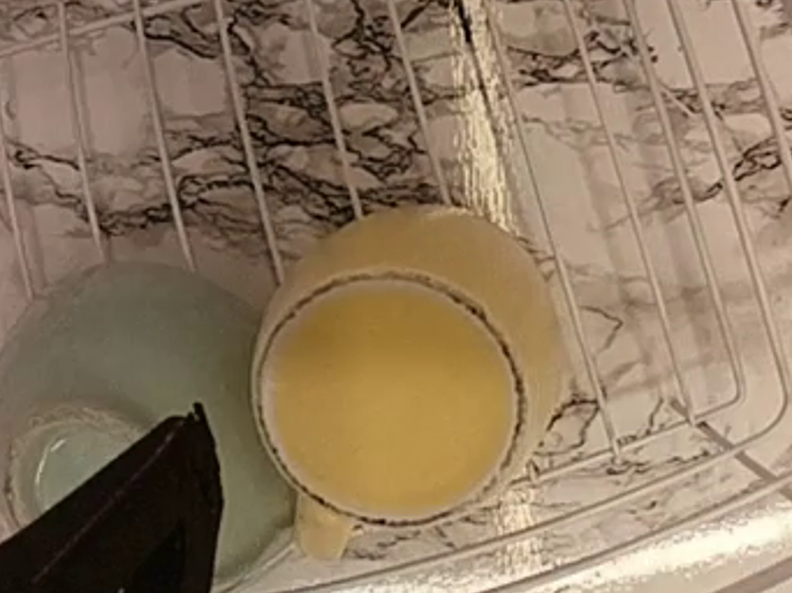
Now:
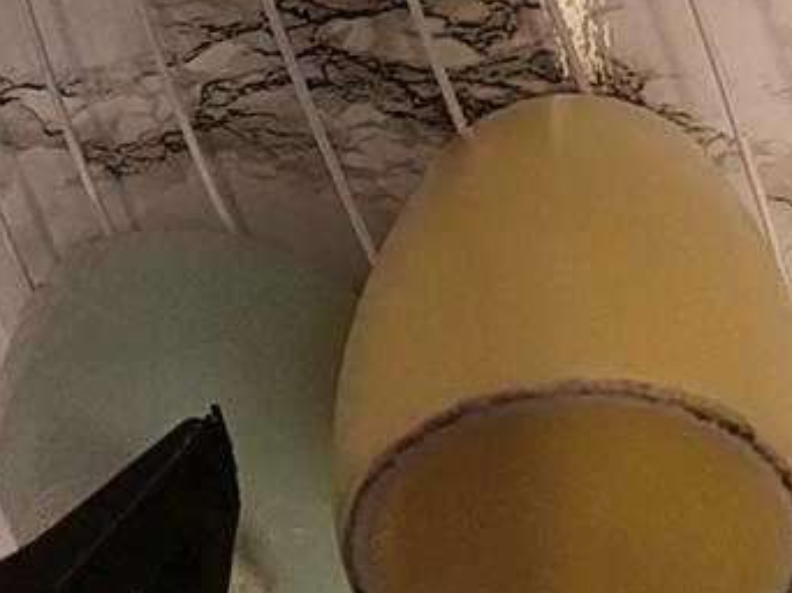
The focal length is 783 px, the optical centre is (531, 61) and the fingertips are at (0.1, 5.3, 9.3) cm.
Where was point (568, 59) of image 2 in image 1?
[442, 191]
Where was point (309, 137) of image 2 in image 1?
[254, 225]
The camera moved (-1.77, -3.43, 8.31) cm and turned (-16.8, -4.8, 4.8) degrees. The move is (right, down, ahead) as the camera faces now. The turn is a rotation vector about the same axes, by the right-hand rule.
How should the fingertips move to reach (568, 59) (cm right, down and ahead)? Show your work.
Match in image 1: (442, 191)
Lens distortion: small
Without the rotation = (442, 191) rotated by (16.8, 4.8, -4.8) degrees = (510, -36)
Parallax in y = -36 - 59 = -95 px
Pixels from centre = -36 - 61 = -97 px
Depth = (focal length * move down - pixels from centre * move ahead) / parallax = (783 * (-3.43) - (-97) * 8.31) / (-95) = (-2685.69 - (-806.07)) / (-95) = -1879.62 / (-95) = 19.8 cm
Right of the camera = (x - centre x) * depth / focal length = (568 - 531) * 19.8 / 783 = 0.9 cm
Down from the camera = (y - centre y) * depth / focal length = (59 - 61) * 19.8 / 783 = -0.1 cm
Offset = (right, down, depth) - fingertips = (0.9, -0.1, 19.8) - (0.1, 5.3, 9.3) = (0.8, -5.4, 10.5) cm
Between the fingers? no
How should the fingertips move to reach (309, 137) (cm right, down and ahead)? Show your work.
Match in image 1: (254, 225)
Lens distortion: too large to triangulate
Depth by eye ≈ 19.7 cm
Right of the camera ≈ -5.8 cm
Down from the camera ≈ 2.0 cm
Offset = (right, down, depth) - fingertips = (-5.8, 2.0, 19.7) - (0.1, 5.3, 9.3) = (-5.9, -3.3, 10.4) cm
Between the fingers? no
